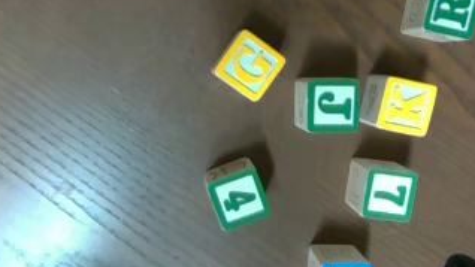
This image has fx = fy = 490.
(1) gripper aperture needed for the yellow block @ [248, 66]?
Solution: About 31 millimetres.
